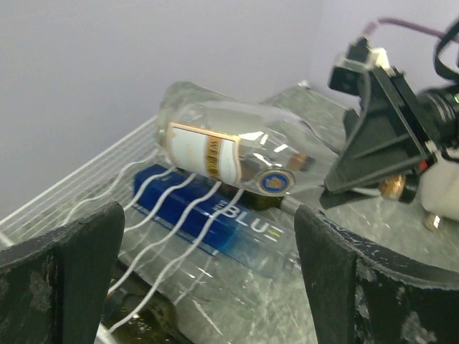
**Question:** Would a left-to-right scan of this photo reach the labelled bottle at (x=243, y=143) before the dark green wine bottle at (x=150, y=327)? Format: JSON
**Answer:** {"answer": "no"}

**Question:** To centre the dark green wine bottle at (x=150, y=327) by trimming the frame, which side should I trim, left or right? Format: JSON
**Answer:** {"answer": "right"}

